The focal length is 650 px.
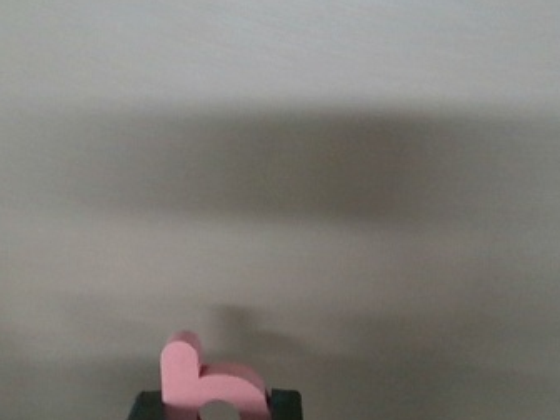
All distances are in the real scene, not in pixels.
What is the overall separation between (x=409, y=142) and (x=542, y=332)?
67 mm

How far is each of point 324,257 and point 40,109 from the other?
9.1cm

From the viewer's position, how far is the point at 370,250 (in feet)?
0.60

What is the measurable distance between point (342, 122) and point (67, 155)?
0.08 meters

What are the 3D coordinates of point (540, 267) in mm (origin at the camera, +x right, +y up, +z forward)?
(72, -16, 182)

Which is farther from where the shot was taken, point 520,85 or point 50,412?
point 50,412

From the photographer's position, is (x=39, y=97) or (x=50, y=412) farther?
(x=50, y=412)

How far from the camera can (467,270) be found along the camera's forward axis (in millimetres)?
183

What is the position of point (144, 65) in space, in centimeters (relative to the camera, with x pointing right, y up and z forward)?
(-3.7, 4.0, 17.5)

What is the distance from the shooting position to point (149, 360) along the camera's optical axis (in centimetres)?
19.6

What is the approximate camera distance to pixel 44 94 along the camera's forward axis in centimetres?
17.9

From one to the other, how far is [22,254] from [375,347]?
4.25 inches

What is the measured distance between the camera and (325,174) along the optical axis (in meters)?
0.18

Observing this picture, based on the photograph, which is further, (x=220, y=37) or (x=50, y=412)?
(x=50, y=412)

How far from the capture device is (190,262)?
0.616 feet

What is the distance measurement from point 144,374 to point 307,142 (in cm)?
8.7

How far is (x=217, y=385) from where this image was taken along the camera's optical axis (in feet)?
0.49

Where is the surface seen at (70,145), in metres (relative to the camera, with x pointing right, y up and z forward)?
(-0.060, 0.018, 0.182)

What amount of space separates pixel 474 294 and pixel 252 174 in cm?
7.1

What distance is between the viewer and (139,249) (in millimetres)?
188

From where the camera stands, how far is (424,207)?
18.0 cm
